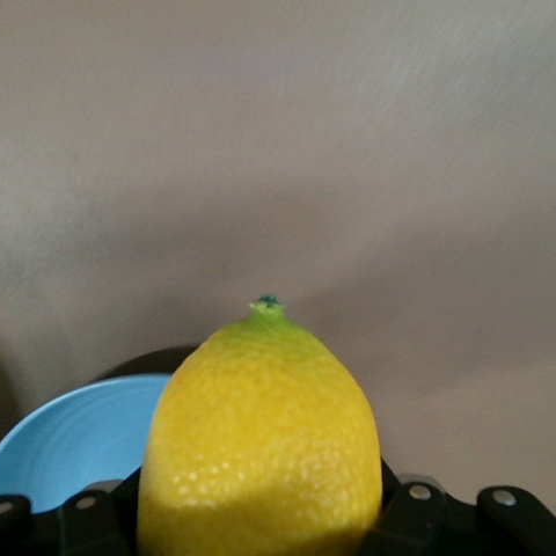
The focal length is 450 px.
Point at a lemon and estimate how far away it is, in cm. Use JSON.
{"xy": [262, 466], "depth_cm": 9.3}
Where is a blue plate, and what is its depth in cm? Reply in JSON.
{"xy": [83, 439], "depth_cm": 22.9}
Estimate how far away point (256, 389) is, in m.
0.102
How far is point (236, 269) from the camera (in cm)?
21.7
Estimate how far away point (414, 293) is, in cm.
22.0
